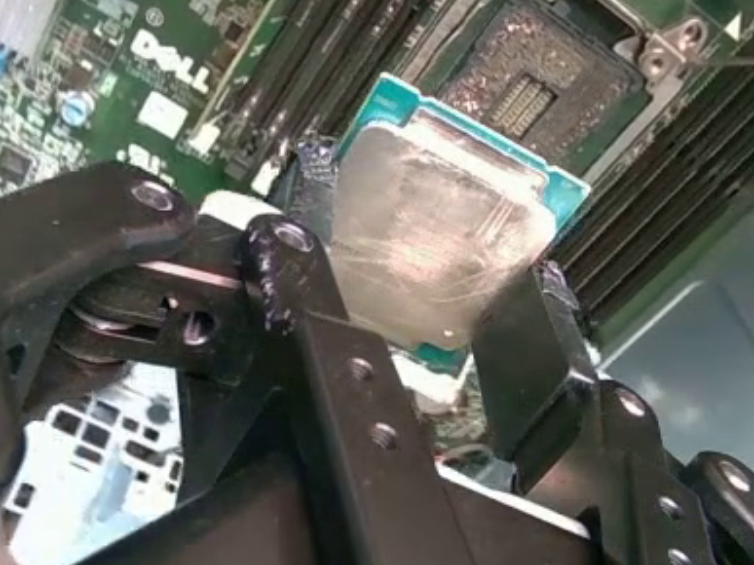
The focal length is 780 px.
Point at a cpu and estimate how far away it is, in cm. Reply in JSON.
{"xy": [435, 209], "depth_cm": 14.1}
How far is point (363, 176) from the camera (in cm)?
13.8
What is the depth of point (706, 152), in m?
0.25
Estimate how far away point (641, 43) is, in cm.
23.3
